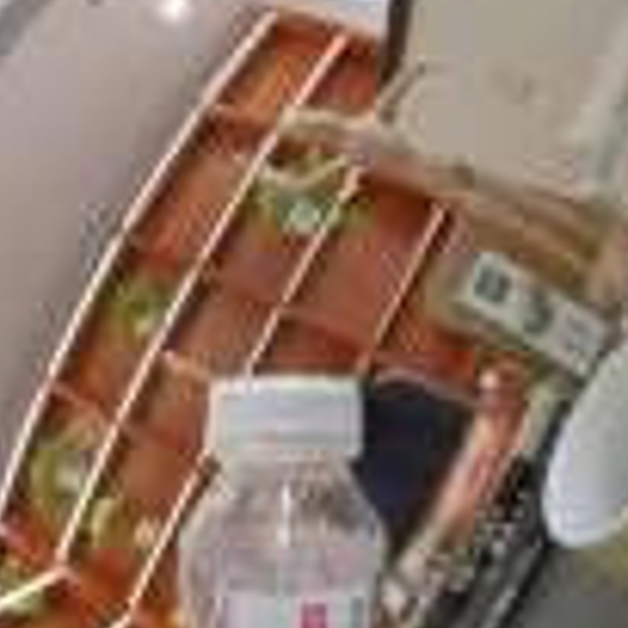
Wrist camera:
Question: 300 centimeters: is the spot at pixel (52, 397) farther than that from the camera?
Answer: Nope.

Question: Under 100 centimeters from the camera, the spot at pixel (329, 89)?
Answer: Nope.

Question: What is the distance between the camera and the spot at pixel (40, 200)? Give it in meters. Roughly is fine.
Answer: 2.07 meters.

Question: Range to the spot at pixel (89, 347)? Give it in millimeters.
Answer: 2535 millimeters.

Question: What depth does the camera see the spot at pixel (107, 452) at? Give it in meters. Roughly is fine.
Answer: 2.35 meters.

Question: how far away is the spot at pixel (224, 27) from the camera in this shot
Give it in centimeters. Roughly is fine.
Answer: 270 centimeters.

